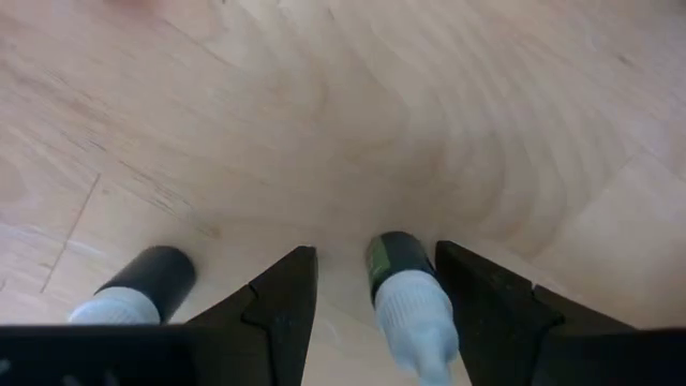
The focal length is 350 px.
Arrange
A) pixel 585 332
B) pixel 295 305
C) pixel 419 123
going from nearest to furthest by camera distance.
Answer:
pixel 585 332, pixel 295 305, pixel 419 123

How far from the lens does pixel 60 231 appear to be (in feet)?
0.339

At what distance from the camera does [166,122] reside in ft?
0.312

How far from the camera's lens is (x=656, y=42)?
0.091m

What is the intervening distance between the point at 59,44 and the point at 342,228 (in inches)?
3.53

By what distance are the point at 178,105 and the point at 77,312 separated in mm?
56

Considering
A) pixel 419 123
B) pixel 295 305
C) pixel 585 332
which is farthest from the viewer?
pixel 419 123

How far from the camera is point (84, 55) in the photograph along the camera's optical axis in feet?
0.295

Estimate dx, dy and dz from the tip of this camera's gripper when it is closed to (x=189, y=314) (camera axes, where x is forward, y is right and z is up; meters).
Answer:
(0.003, -0.061, -0.020)

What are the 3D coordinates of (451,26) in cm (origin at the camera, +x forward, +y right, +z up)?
(8.9, 2.8, 4.4)

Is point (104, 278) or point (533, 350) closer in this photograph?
point (533, 350)

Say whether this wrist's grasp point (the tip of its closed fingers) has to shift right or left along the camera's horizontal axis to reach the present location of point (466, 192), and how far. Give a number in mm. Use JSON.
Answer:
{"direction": "right", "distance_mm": 26}

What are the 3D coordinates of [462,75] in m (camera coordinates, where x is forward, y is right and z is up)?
(0.093, 0.032, 0.032)

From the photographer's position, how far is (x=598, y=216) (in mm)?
105

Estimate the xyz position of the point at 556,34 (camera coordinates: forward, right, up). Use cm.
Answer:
(9.0, 5.6, 4.2)

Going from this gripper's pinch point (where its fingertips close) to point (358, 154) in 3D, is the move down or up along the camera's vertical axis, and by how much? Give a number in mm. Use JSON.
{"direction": "up", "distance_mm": 30}

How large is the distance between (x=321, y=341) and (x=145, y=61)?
9.8 centimetres

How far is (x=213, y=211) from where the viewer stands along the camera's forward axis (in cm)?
10.2

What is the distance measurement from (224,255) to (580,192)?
109mm

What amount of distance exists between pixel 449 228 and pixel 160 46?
3.74 inches

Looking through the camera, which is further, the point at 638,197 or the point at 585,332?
the point at 638,197

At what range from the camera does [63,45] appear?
89 millimetres

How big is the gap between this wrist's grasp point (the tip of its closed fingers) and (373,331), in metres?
0.027

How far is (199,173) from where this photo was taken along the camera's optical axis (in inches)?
3.90

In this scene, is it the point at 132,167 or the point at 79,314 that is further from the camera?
the point at 132,167

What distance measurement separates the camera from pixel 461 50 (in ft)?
0.299

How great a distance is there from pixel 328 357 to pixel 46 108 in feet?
0.366
